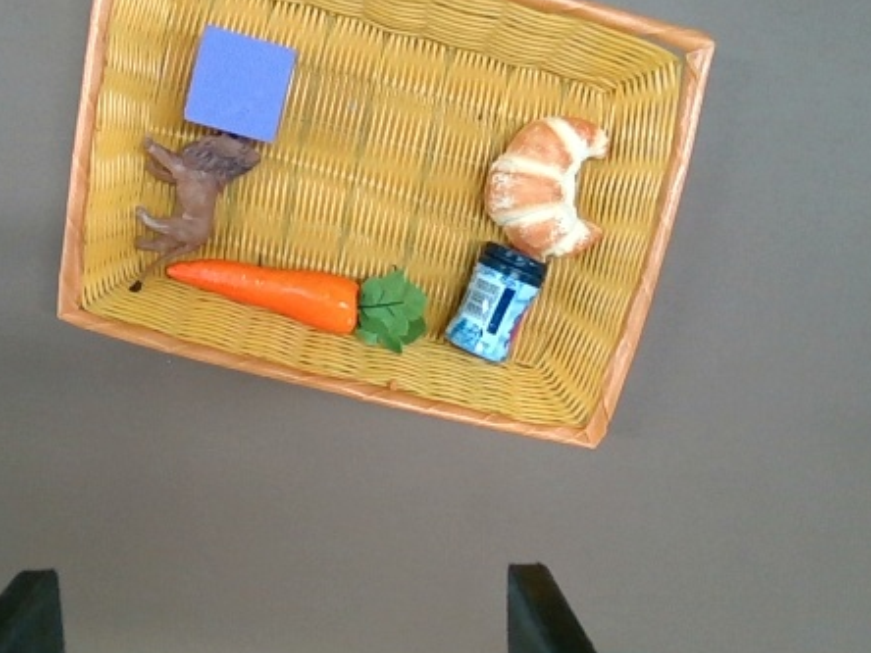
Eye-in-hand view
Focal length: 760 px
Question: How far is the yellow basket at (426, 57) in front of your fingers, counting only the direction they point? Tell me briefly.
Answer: Still 397mm.

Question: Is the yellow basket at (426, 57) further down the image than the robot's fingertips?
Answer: No.

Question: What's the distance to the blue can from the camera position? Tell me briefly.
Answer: About 525mm from the camera.

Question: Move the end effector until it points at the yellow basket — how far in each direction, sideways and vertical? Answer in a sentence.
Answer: Move the gripper 78mm right and 188mm up.

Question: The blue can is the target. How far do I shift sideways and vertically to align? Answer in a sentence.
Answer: Go 130mm right and 30mm up.

